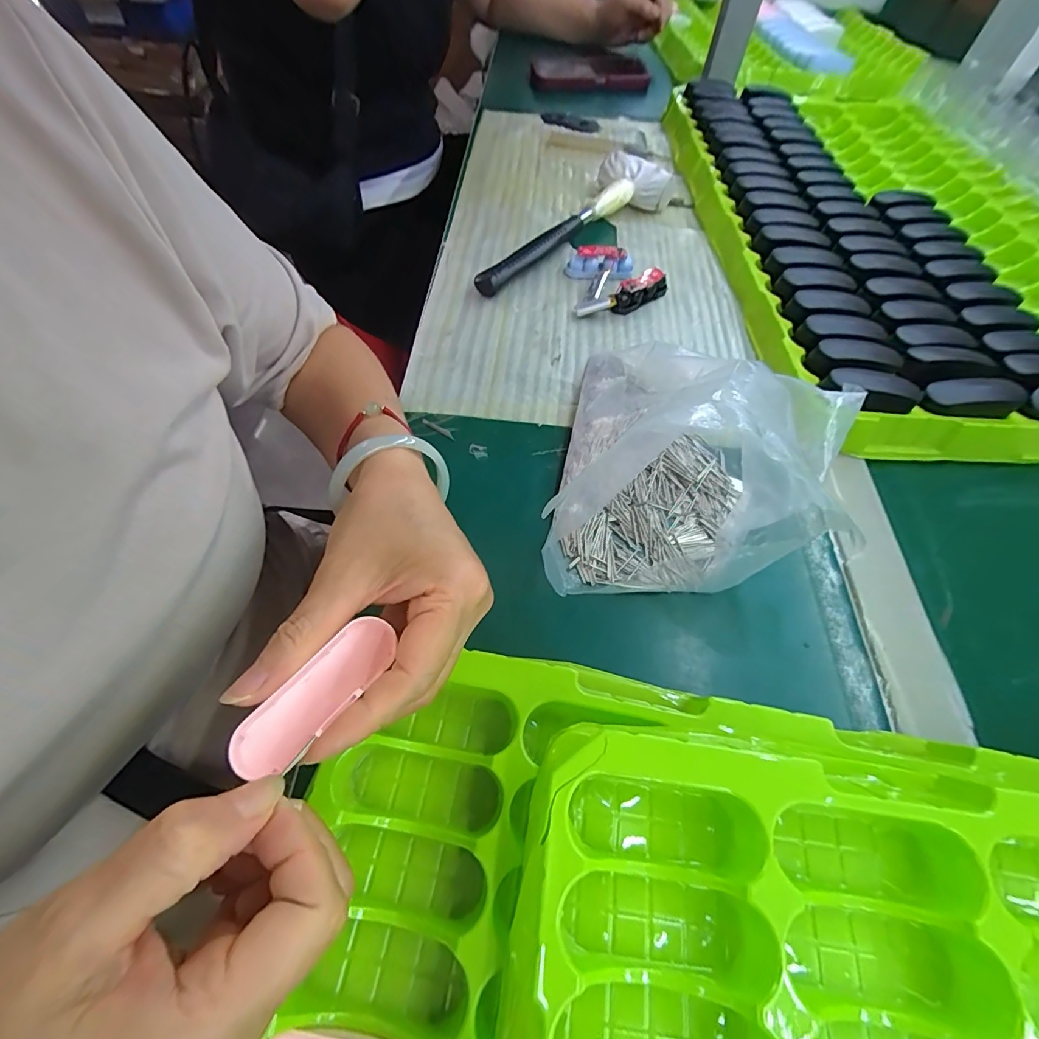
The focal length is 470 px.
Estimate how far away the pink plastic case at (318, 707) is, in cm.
17.6
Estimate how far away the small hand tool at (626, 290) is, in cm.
40.3
